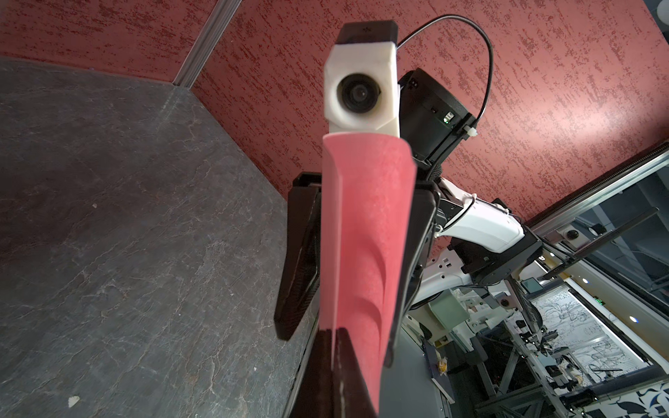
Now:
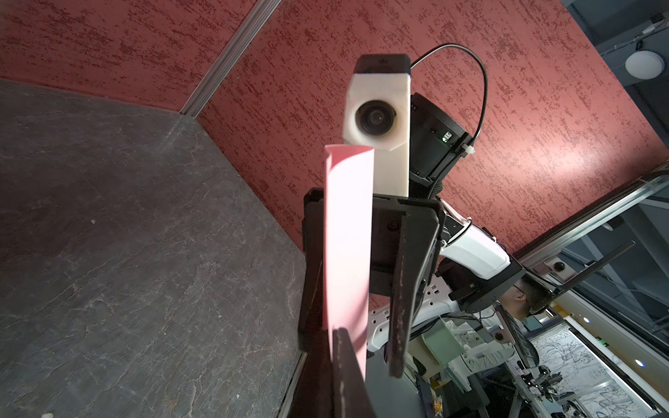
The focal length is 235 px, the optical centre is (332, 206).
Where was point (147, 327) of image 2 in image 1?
[161, 309]
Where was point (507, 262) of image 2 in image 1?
[521, 235]
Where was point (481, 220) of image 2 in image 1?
[494, 189]
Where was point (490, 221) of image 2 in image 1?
[503, 190]
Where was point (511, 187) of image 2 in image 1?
[527, 153]
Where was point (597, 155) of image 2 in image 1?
[625, 116]
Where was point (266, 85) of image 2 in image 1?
[263, 48]
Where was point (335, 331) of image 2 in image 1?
moved
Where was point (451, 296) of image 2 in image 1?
[463, 269]
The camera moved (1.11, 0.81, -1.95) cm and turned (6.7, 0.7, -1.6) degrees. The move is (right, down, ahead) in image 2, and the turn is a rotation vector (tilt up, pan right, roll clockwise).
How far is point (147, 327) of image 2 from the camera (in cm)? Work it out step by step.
In image 1: (161, 309)
Lens distortion: small, but non-square pixels can throw off triangulation
Depth by eye ≈ 34.2 cm
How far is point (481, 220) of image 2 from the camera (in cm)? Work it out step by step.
In image 1: (494, 189)
Lens distortion: small
Corrected for the turn = (494, 189) rotated by (-6.7, -0.7, 1.6) degrees = (490, 221)
Disparity in x = 490 − 481 = 9 px, too small to triangulate
Depth by eye ≈ 71.3 cm
